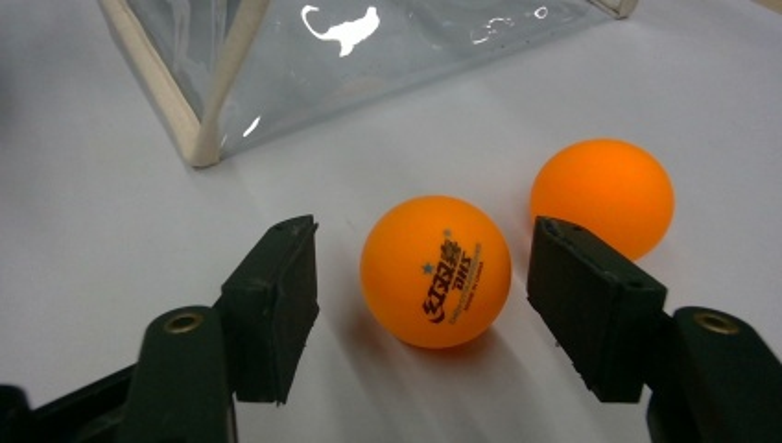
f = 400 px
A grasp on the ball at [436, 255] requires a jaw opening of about 3.6 centimetres.
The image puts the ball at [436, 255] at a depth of 8.9 centimetres.
